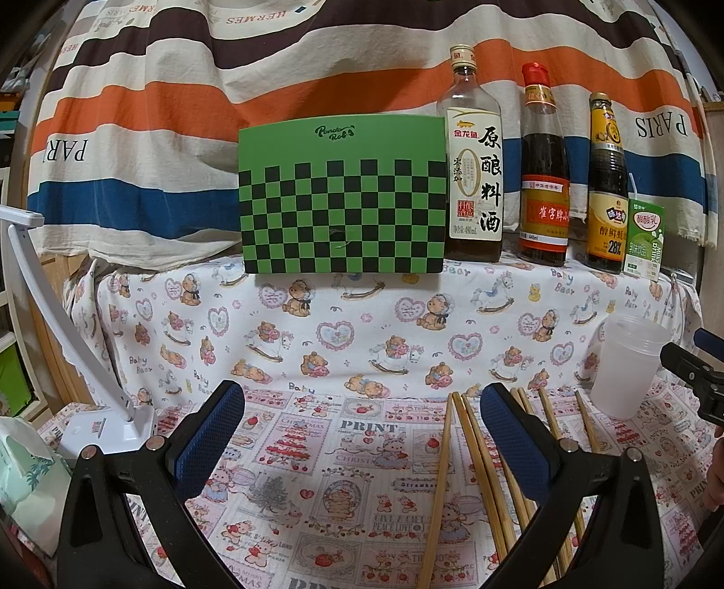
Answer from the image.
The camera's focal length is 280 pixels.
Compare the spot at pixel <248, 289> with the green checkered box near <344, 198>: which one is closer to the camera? the green checkered box near <344, 198>
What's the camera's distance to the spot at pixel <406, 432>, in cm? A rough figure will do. 23 centimetres
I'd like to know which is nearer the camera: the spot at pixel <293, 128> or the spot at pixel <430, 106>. the spot at pixel <293, 128>
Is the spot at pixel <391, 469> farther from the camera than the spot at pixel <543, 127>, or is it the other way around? the spot at pixel <543, 127>
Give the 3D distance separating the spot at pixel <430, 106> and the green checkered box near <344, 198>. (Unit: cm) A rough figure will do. 22 centimetres
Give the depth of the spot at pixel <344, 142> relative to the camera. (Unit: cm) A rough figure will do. 20 centimetres
